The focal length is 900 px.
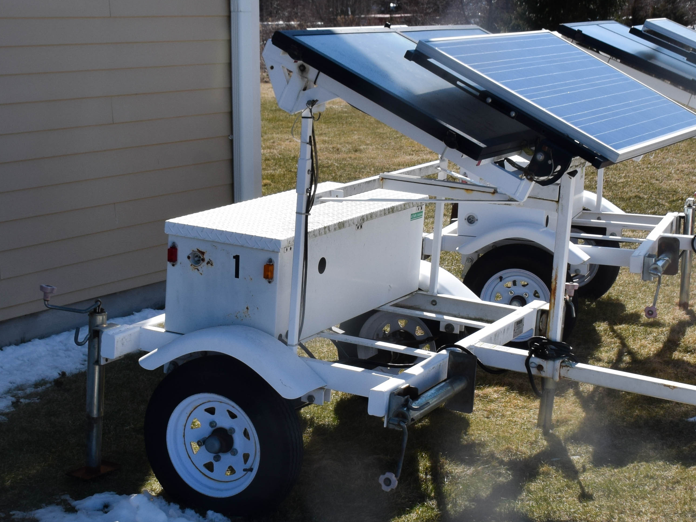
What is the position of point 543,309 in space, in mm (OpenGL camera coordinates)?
(1102, -274, -5005)

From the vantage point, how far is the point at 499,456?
15.9ft

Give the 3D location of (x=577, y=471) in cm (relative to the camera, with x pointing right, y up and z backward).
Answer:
(120, -110, -464)

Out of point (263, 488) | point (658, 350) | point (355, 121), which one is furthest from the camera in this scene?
point (355, 121)

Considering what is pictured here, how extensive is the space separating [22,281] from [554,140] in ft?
14.1

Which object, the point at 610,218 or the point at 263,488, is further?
the point at 610,218

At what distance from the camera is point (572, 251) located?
242 inches

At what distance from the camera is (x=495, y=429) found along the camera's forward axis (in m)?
5.19

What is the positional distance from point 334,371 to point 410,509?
2.69 ft

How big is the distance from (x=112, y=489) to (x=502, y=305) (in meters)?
2.29

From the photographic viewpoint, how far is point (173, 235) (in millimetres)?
4389

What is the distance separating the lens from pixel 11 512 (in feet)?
14.3

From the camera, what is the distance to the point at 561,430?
514 centimetres

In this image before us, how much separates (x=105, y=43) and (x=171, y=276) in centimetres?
291

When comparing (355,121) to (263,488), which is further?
(355,121)

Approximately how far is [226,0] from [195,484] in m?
4.41

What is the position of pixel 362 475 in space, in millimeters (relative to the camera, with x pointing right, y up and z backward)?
(76, -1110, -4675)

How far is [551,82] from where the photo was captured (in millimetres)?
4175

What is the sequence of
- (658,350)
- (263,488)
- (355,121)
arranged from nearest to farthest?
(263,488), (658,350), (355,121)

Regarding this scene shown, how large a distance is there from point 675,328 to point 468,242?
183 centimetres

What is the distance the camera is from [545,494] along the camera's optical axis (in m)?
4.41

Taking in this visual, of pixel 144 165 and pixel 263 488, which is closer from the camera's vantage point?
pixel 263 488

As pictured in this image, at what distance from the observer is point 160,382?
171 inches
